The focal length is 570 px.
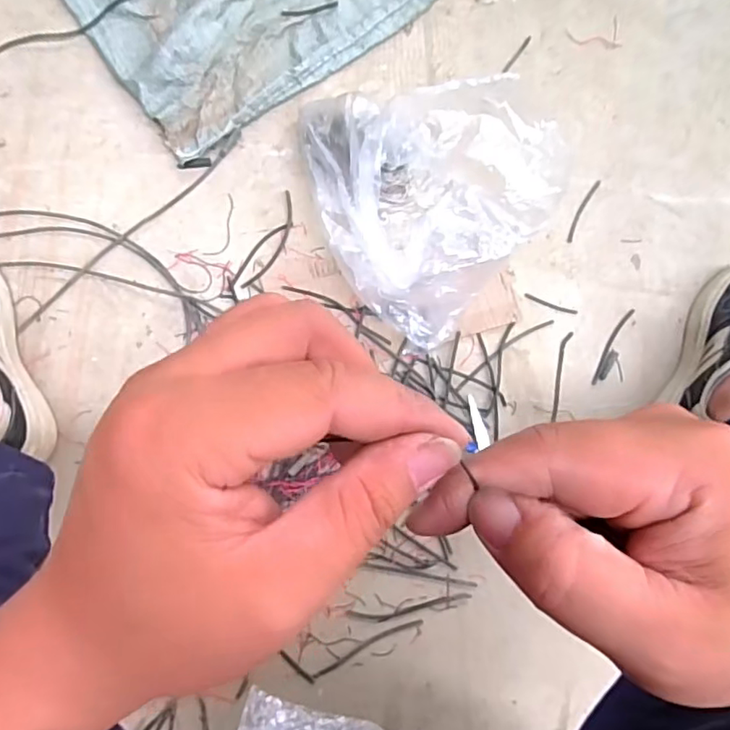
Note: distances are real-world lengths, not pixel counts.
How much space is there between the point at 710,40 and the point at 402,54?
44.4 centimetres

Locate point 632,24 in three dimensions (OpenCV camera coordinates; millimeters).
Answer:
(370, -471, 793)

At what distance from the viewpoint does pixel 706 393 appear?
2.089 feet

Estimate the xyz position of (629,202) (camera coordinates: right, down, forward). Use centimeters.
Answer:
(34.7, -21.3, 75.2)

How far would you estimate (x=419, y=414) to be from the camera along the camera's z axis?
0.149 meters

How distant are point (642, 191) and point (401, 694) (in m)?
0.703

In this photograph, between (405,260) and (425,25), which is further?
(425,25)

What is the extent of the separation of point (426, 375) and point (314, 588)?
55.5 cm

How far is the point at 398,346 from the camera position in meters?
0.682

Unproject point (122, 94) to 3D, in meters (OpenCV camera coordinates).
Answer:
(-0.294, -0.327, 0.686)

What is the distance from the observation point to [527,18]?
2.529 ft

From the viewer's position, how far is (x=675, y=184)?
776mm

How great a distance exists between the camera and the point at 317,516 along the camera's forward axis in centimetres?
13.7

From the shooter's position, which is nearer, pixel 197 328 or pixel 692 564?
pixel 692 564

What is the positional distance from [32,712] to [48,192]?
668 mm

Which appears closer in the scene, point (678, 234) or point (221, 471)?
point (221, 471)

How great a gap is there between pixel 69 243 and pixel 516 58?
2.027 ft

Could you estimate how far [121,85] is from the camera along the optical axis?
0.682 meters

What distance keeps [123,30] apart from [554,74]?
0.552 meters

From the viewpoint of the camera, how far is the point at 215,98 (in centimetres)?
69.3

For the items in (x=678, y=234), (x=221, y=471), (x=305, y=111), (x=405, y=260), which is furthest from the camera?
(x=678, y=234)

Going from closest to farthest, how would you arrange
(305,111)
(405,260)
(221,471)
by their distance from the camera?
(221,471) → (405,260) → (305,111)

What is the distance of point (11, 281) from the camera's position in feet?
2.115
